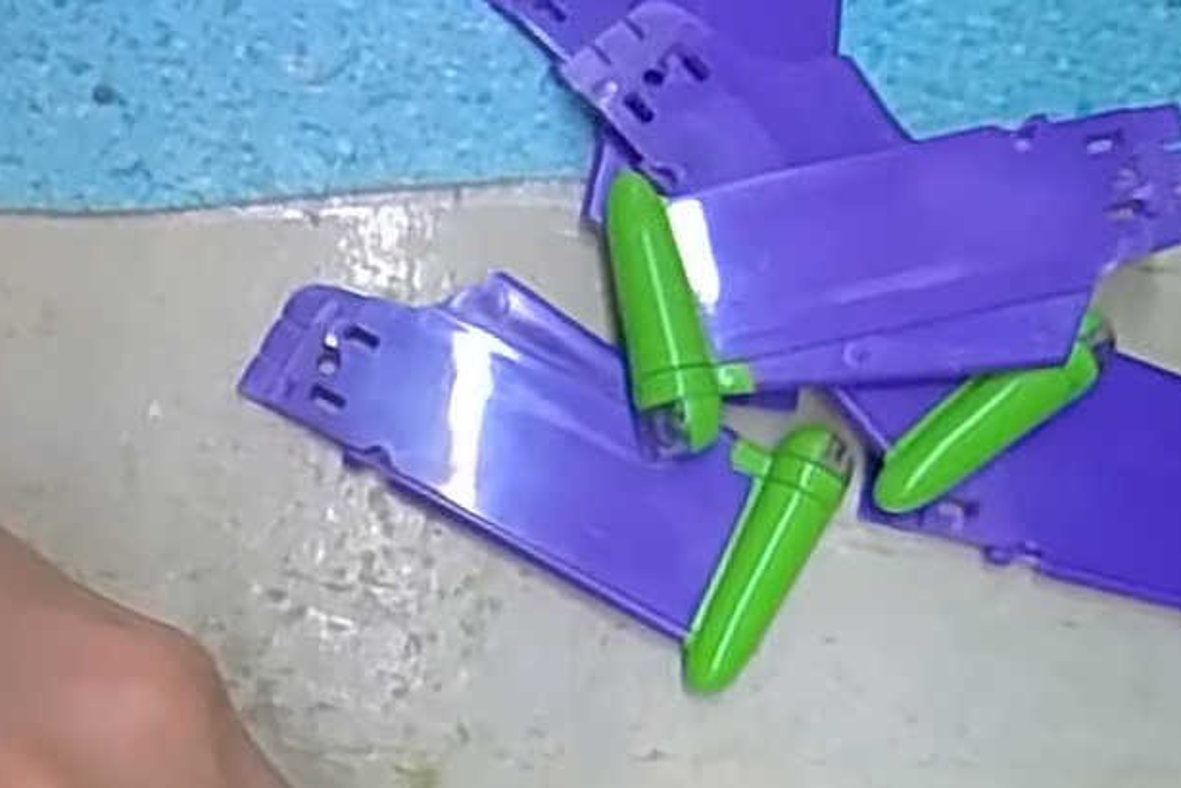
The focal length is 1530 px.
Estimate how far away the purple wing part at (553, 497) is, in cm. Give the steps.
Endpoints: (296, 291), (784, 607)
Real size ≈ 9.2 cm
Apparent size = √((784 - 296)² + (607 - 291)²) = 581 px
Distance = focal length · real size / apparent size = 1530 · 9.2 / 581 = 24.2 cm
